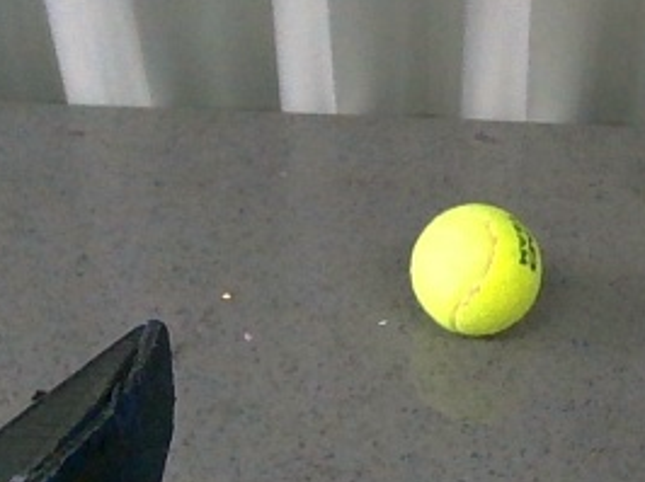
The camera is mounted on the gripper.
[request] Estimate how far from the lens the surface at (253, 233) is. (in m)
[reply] 0.590
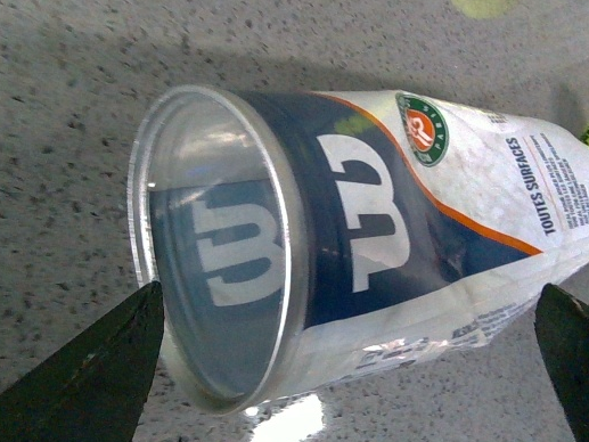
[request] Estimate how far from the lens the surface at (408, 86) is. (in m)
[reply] 0.231
